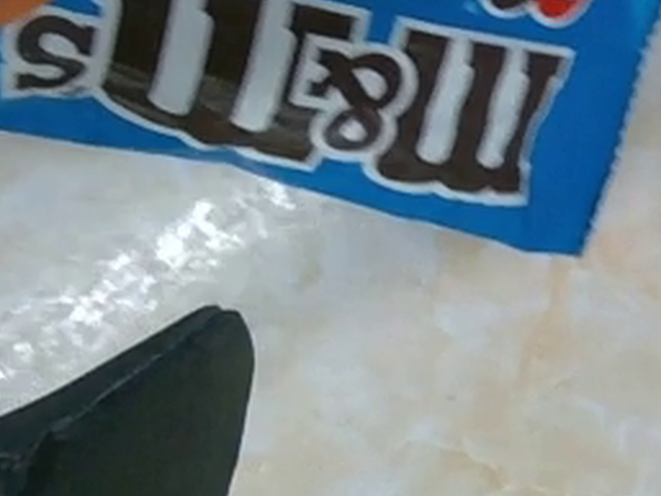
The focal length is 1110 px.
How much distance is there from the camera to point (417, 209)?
0.178 m

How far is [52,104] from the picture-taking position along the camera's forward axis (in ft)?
0.510

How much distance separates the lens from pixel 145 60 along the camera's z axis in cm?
15.3

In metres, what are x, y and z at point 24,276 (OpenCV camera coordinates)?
(-0.046, 0.004, 0.187)

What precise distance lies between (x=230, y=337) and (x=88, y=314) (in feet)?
0.166

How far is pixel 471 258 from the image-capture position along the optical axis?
20.7cm

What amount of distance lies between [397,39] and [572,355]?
0.092m

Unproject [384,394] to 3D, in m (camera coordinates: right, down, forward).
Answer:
(0.011, 0.028, 0.217)

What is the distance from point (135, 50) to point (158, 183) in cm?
3.6

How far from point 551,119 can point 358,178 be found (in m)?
0.033

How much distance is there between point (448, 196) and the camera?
17.8 cm

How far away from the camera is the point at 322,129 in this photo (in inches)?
6.44

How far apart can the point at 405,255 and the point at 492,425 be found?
4.7 centimetres

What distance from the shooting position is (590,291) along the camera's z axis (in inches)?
8.58

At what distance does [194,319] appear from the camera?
0.149m

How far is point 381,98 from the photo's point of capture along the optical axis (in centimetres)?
16.3

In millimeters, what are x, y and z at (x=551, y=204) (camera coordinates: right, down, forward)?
(38, -7, 187)

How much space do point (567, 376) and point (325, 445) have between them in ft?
0.166
